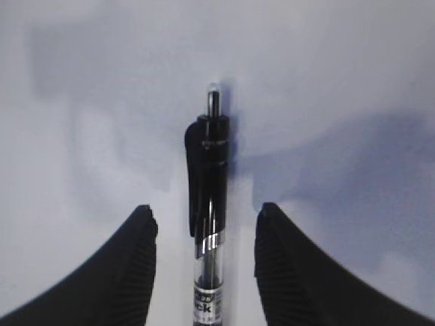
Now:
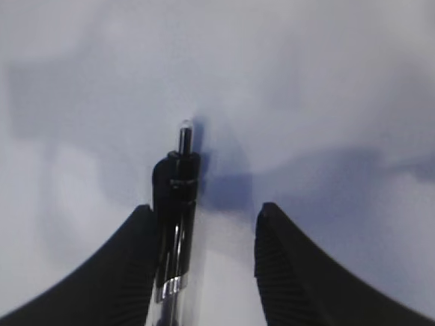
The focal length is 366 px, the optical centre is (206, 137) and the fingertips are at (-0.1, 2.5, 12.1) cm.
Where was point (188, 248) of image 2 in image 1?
[222, 207]
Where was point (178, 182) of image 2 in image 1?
[209, 143]
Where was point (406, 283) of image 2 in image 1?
out of view
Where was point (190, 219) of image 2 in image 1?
[223, 179]
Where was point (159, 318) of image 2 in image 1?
[200, 274]
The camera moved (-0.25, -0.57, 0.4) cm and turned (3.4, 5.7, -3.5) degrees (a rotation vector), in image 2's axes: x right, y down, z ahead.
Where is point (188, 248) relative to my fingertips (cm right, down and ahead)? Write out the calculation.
Match in image 1: (222, 207)
Lens distortion: small
Without the rotation = (222, 207) rotated by (-3.4, -5.7, 3.5) degrees = (180, 230)
Disparity in y = 230 - 248 = -18 px
Pixels from centre = 230 - 137 = 93 px
Depth = (focal length · move down - pixels from centre · move ahead) / disparity = (366 · (-0.57) - 93 · 0.4) / (-18) = (-208.62 - 37.2) / (-18) = -245.82 / (-18) = 13.7 cm
Right of the camera = (x - centre x) · depth / focal length = (188 - 206) · 13.7 / 366 = -0.7 cm
Down from the camera = (y - centre y) · depth / focal length = (248 - 137) · 13.7 / 366 = 4.2 cm
From the fingertips = (right, down, depth) - fingertips = (-0.7, 4.2, 13.7) - (-0.1, 2.5, 12.1) = (-0.6, 1.7, 1.6) cm
Between the fingers? no
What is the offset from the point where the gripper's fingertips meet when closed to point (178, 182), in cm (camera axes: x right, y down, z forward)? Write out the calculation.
Match in image 1: (209, 143)
Lens distortion: small
Without the rotation = (209, 143) rotated by (-3.4, -5.7, 3.5) degrees = (171, 164)
Disparity in y = 164 - 182 = -18 px
Pixels from centre = 164 - 137 = 27 px
Depth = (focal length · move down - pixels from centre · move ahead) / disparity = (366 · (-0.57) - 27 · 0.4) / (-18) = (-208.62 - 10.8) / (-18) = -219.42 / (-18) = 12.2 cm
Right of the camera = (x - centre x) · depth / focal length = (178 - 206) · 12.2 / 366 = -0.9 cm
Down from the camera = (y - centre y) · depth / focal length = (182 - 137) · 12.2 / 366 = 1.5 cm
From the fingertips = (right, down, depth) - fingertips = (-0.9, 1.5, 12.2) - (-0.1, 2.5, 12.1) = (-0.8, -1.0, 0.1) cm
Between the fingers? maybe
